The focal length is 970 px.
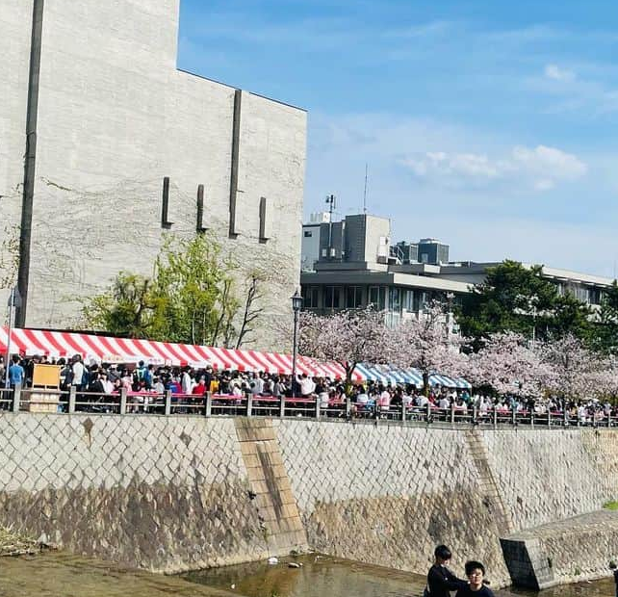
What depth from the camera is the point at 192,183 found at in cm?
5271

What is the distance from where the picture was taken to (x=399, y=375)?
46587mm

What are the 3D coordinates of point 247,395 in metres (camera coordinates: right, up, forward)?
(-1.65, -2.62, 26.58)

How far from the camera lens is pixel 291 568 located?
2268 centimetres

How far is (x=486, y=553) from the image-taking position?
31.7 m

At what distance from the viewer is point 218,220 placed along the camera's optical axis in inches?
2118

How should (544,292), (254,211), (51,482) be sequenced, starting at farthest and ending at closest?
(544,292)
(254,211)
(51,482)

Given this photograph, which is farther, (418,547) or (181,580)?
(418,547)

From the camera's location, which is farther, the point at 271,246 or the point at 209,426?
the point at 271,246

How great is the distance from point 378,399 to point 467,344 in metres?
37.8

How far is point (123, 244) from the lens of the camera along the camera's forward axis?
48.0 m

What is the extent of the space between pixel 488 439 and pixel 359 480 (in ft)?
28.7

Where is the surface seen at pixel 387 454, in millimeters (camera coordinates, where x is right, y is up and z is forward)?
(2448, -4836, 30342)

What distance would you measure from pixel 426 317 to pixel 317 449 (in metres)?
42.5

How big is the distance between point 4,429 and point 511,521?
65.7 feet

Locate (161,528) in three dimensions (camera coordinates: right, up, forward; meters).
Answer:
(-3.28, -5.11, 21.95)

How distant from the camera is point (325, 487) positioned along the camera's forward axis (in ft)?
89.9

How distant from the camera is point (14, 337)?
31141mm

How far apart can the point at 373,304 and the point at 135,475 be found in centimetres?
5581

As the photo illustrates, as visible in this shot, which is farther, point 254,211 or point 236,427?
point 254,211

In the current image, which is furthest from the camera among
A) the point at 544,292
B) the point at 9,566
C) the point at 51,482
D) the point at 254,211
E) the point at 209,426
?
the point at 544,292

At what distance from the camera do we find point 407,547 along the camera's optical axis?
28863 mm

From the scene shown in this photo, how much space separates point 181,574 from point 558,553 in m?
14.1
